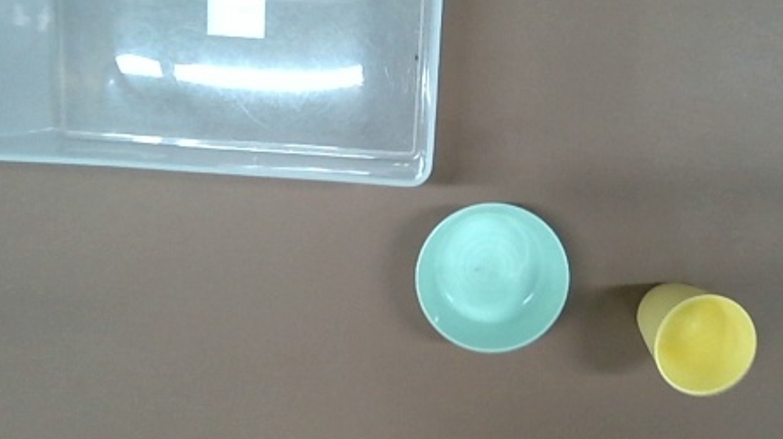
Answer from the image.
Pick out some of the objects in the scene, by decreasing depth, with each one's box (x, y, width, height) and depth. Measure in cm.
turquoise bowl: [415, 202, 155, 152], 57.6 cm
yellow cup: [637, 284, 120, 111], 55.1 cm

